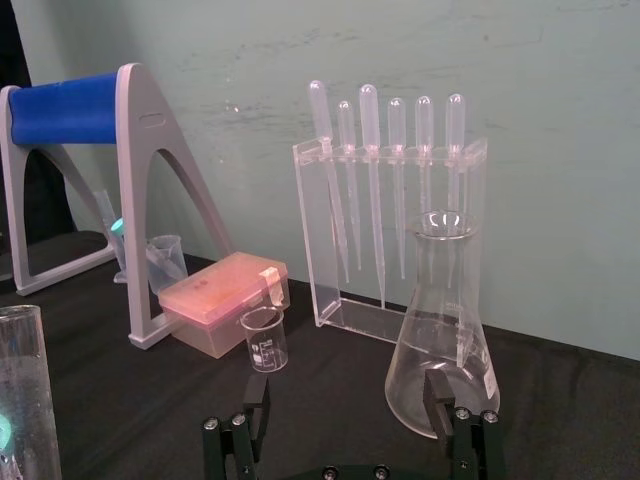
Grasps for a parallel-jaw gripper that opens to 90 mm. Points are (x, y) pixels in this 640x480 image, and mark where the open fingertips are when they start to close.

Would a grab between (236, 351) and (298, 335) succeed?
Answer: Yes

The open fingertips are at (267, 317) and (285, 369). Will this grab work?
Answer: Yes

